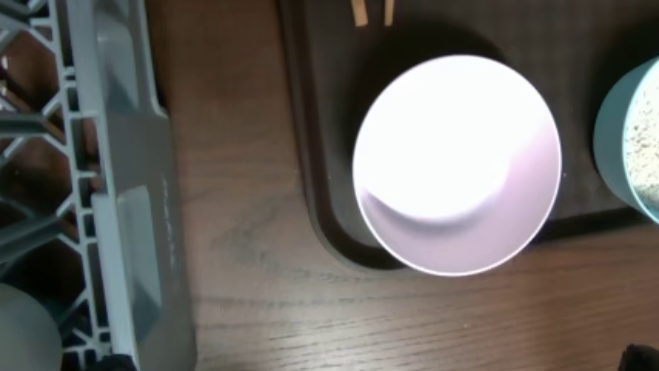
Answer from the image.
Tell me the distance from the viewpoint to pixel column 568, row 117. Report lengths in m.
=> Somewhere near 0.320 m.
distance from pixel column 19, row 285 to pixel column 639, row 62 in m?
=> About 0.404 m.
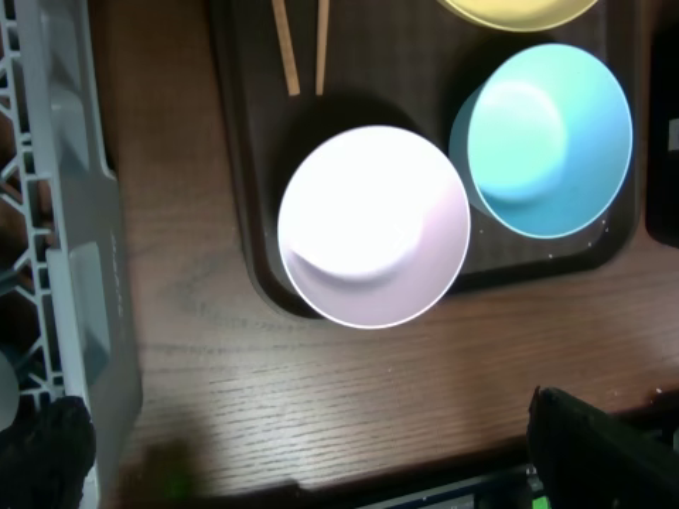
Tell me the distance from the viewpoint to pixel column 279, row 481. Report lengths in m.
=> Somewhere near 0.330 m.
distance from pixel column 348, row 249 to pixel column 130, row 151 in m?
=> About 0.153 m.
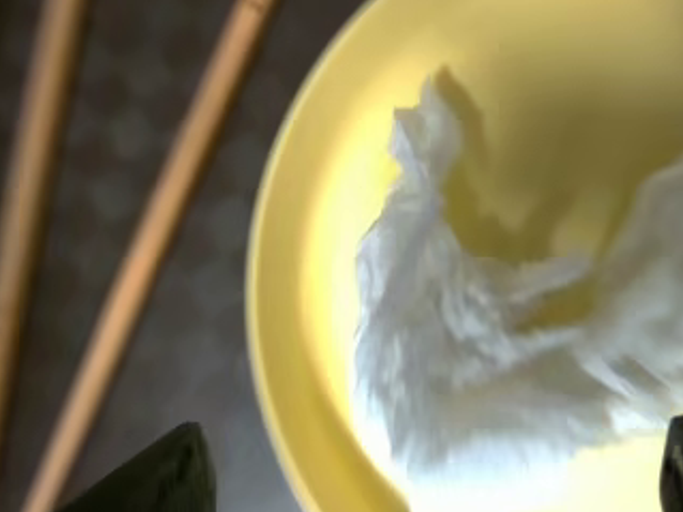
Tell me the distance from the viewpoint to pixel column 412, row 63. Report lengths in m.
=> Somewhere near 0.176 m.
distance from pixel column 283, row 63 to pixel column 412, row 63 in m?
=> About 0.039 m.
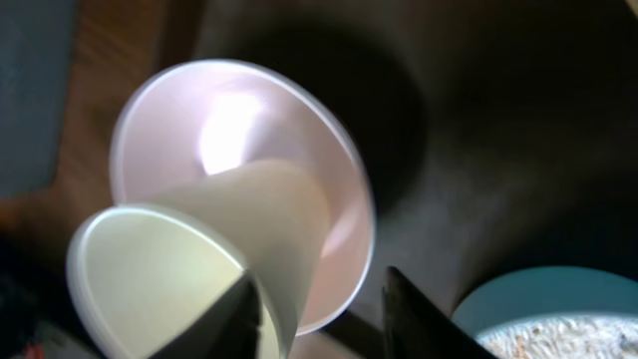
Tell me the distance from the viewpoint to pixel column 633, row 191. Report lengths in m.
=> Somewhere near 0.124 m.
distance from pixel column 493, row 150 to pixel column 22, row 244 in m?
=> About 0.367 m.
